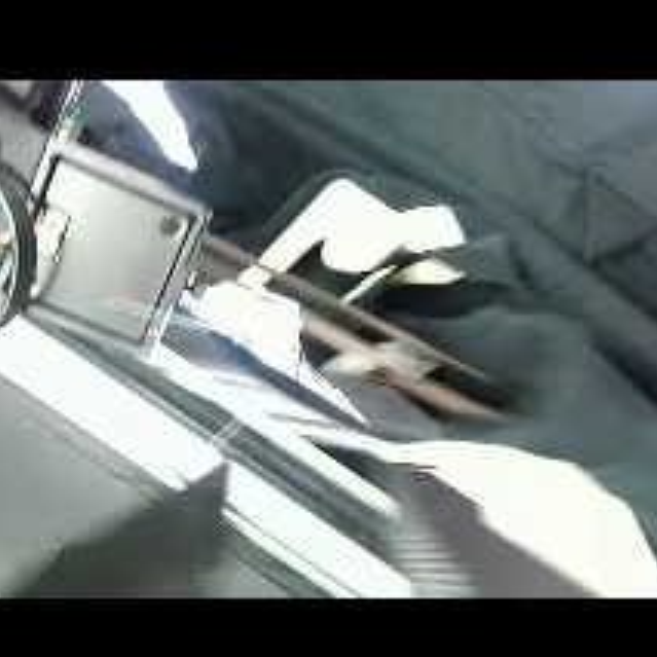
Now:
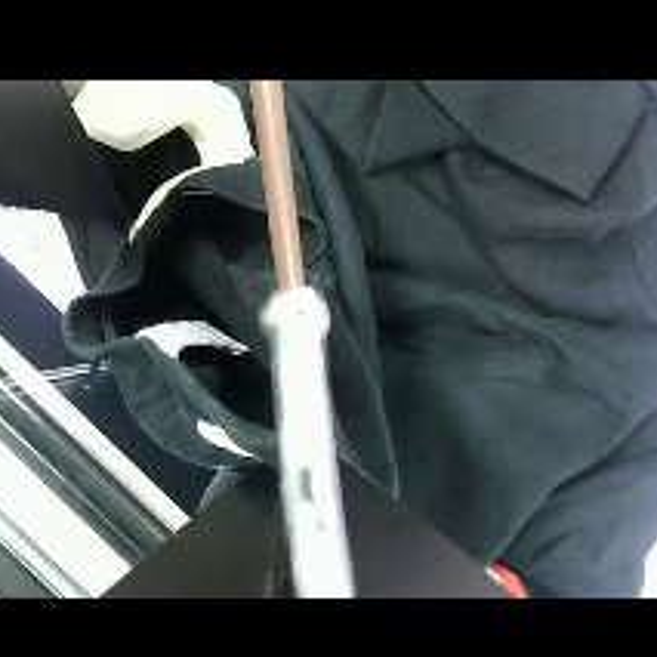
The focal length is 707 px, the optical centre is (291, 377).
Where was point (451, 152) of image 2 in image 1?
[650, 240]
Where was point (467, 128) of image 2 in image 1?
out of view
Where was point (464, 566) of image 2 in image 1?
on the gripper
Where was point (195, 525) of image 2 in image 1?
on the gripper
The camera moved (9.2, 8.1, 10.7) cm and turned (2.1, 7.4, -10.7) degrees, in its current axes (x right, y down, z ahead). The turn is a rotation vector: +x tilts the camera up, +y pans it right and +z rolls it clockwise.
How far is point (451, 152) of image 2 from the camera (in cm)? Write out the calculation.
Same point in image 1: (650, 240)
Lens distortion: small
With the camera's turn undone = (650, 240) rotated by (-2.1, -7.4, 10.7) degrees = (556, 330)
Shift in y = 330 - 152 = 178 px
Pixels from centre = 330 - 377 = -47 px
Depth = (focal length * move down - pixels from centre * move ahead) / shift = (707 * 8.1 - (-47) * 10.7) / 178 = (5726.7 - (-502.9)) / 178 = 6229.6 / 178 = 35.0 cm
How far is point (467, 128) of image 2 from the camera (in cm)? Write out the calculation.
Same point in image 1: out of view, so can't triangulate
Depth by eye ~ 33.5 cm
